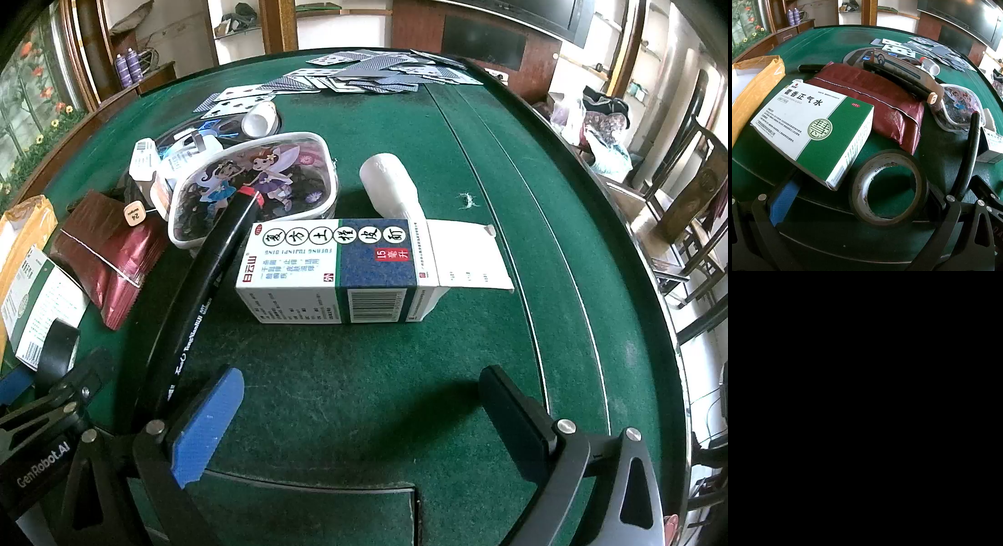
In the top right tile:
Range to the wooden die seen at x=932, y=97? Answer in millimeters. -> 122 millimeters
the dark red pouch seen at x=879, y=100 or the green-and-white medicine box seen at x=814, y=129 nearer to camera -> The green-and-white medicine box
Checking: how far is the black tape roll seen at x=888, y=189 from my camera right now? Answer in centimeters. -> 11.1 centimeters
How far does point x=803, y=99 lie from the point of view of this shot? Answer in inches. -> 4.0 inches
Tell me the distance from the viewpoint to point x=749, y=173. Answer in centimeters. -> 10.0 centimeters
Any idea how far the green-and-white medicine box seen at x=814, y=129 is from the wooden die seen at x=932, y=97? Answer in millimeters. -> 119 millimeters
